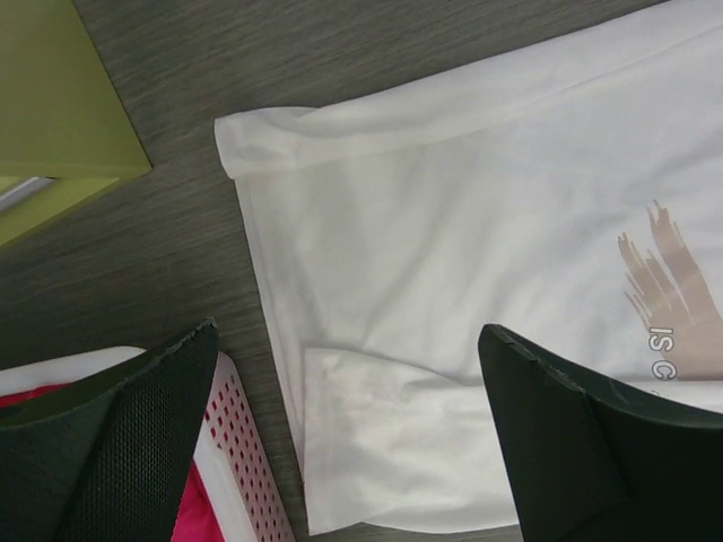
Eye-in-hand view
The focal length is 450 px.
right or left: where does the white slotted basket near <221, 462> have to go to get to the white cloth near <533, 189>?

right

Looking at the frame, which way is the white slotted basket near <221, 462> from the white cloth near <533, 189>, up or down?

down

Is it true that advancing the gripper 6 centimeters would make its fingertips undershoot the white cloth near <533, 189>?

yes

